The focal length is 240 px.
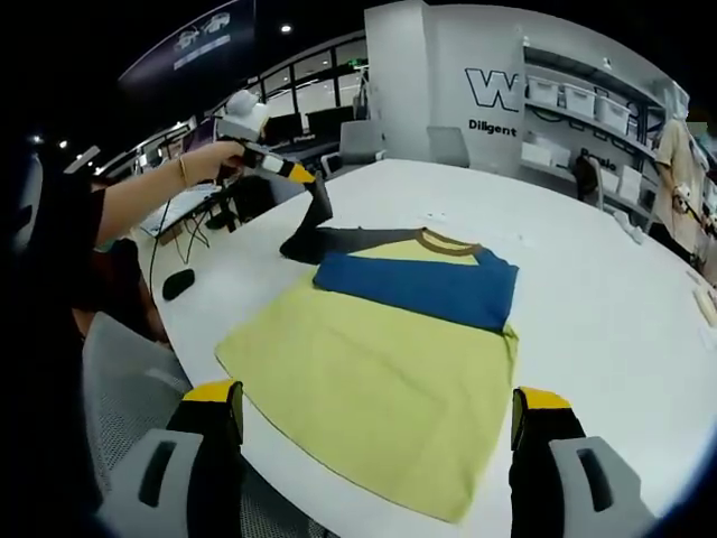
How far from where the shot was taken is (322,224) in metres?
0.559

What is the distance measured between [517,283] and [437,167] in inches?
31.14

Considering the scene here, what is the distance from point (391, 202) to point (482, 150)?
2197mm

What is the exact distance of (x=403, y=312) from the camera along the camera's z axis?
324 mm

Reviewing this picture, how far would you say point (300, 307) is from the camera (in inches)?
13.58

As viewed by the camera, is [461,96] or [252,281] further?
[461,96]

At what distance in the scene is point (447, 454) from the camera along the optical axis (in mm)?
175

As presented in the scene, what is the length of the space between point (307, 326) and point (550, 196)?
3.134ft

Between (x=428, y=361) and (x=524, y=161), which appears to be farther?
(x=524, y=161)

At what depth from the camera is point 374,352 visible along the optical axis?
27.8 cm

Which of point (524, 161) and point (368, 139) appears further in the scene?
point (368, 139)

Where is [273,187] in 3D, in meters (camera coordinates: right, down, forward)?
(-1.051, -0.994, 2.225)

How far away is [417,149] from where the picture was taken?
7.266 feet

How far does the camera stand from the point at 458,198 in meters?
0.639

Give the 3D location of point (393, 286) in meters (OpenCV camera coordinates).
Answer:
(0.033, 0.008, 0.362)

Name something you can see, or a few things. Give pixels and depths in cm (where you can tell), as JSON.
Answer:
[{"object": "white table", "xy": [583, 291]}, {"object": "garment", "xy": [387, 348], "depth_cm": 28.2}]

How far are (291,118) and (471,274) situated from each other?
305.2 centimetres

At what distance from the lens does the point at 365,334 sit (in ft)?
0.982
